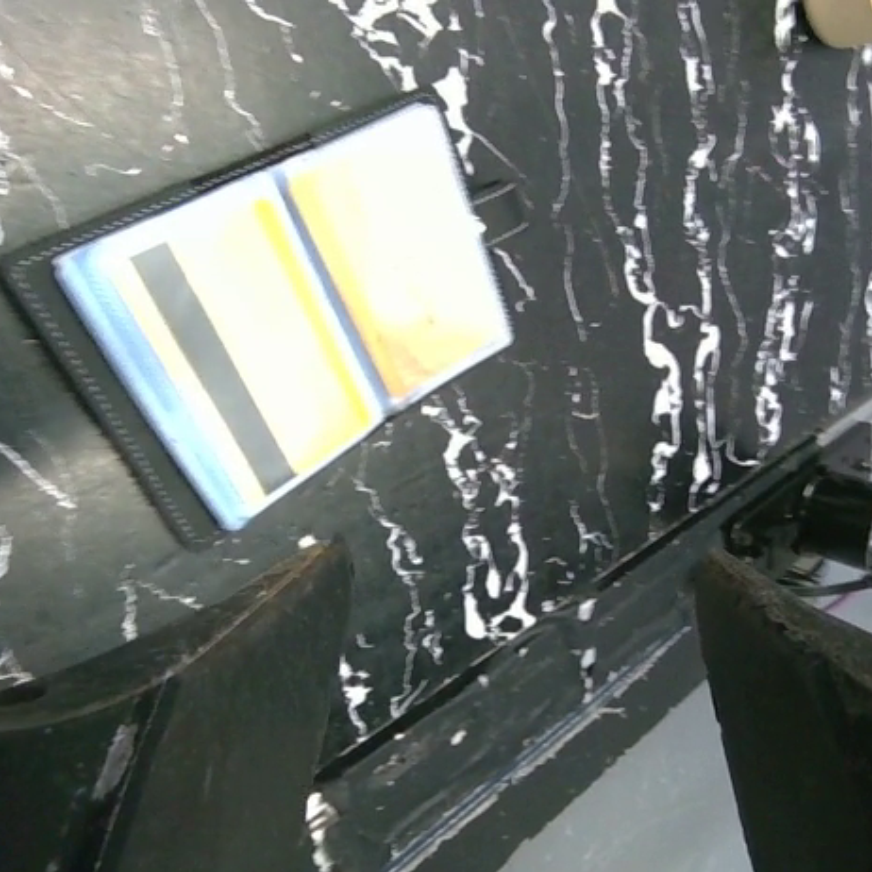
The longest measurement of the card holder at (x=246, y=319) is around 15 cm.
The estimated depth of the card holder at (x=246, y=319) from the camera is 23 cm.
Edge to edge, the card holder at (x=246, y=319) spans 10 cm.
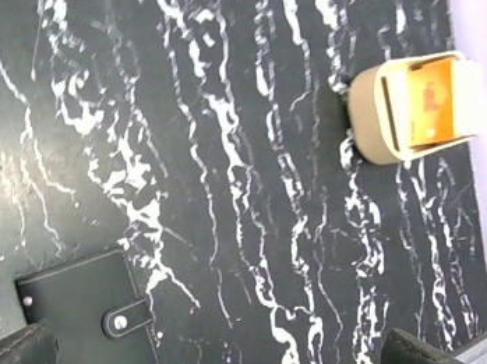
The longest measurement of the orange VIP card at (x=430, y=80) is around 9 cm.
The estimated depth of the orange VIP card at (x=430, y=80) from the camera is 60 cm.
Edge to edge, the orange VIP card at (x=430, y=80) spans 4 cm.
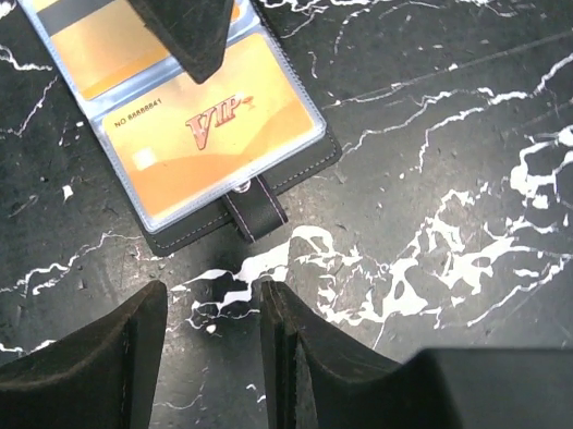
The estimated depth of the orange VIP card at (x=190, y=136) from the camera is 20 cm.
